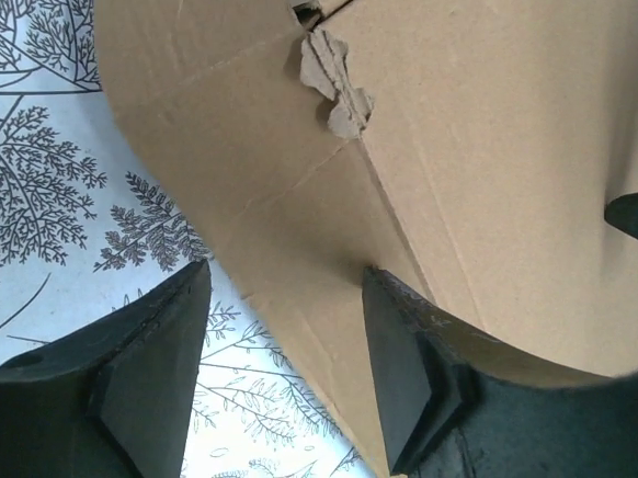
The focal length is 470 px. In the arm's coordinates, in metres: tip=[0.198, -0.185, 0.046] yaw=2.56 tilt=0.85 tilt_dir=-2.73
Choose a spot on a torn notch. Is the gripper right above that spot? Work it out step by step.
Torn notch: at (333, 89)
Where the gripper would land: (287, 279)
Gap right in the picture ≈ 0.001 m
Gap up in the picture ≈ 0.056 m
Picture right, in the arm's axes = (cos(yaw), sin(yaw)) = (cos(2.56), sin(2.56)) = (-0.836, 0.549)
Picture up, in the arm's axes = (-sin(yaw), cos(yaw)) = (-0.549, -0.836)
Move = gap right × picture right + gap up × picture up = 0.001 × (-0.836, 0.549) + 0.056 × (-0.549, -0.836) = (-0.032, -0.046) m
Target = tip + move = (0.198, -0.185) + (-0.032, -0.046) = (0.166, -0.231) m
Distance to move = √((-0.032)² + (-0.046)²) = 0.056 m
Lined up (within 0.02 m)? 0.056 ≥ 0.02, so no
